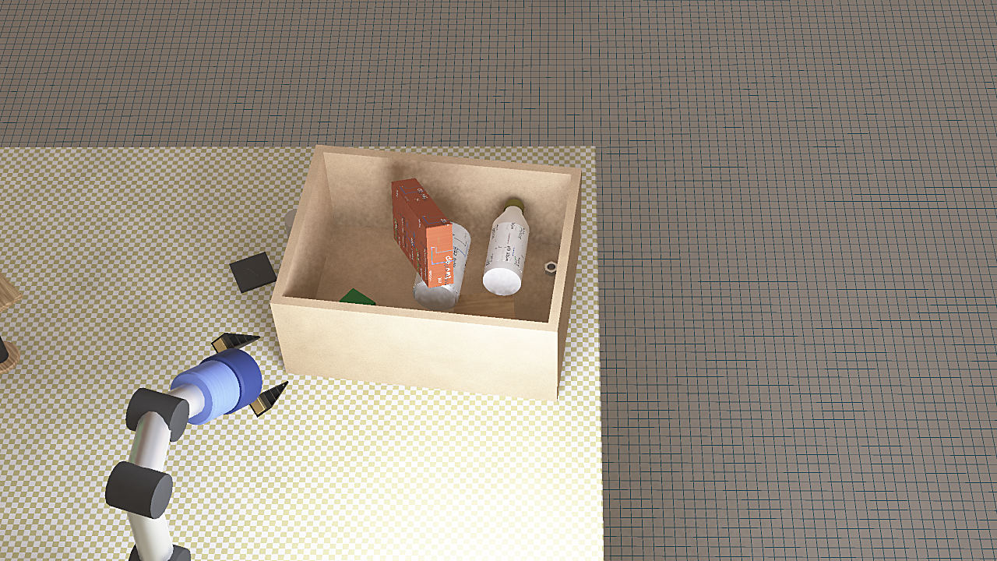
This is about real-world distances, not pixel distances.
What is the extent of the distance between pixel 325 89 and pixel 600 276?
0.803m

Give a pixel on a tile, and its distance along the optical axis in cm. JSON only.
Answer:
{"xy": [253, 272], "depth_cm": 244.6}

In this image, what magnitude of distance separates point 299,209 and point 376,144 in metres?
1.156

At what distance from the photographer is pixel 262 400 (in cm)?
216.1

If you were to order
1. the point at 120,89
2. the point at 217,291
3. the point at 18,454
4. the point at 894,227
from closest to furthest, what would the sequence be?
the point at 18,454 → the point at 217,291 → the point at 894,227 → the point at 120,89

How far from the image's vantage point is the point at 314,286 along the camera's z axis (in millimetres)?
2400

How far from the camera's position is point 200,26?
145.25 inches

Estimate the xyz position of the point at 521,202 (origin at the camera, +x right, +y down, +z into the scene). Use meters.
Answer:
(0.034, -0.117, 2.380)

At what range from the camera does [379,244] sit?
2477 mm

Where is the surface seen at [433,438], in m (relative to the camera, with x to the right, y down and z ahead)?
(-0.092, 0.224, 2.259)

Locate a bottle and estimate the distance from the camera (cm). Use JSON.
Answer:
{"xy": [507, 250], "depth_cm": 228.2}

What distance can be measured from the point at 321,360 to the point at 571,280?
1.260 feet

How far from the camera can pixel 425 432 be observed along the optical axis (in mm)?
2265

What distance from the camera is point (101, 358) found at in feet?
7.743

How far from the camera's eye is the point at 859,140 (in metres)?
3.412

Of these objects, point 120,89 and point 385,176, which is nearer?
point 385,176

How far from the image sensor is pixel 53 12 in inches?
146.96

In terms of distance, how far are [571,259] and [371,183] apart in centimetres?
34.0

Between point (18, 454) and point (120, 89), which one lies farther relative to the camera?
point (120, 89)
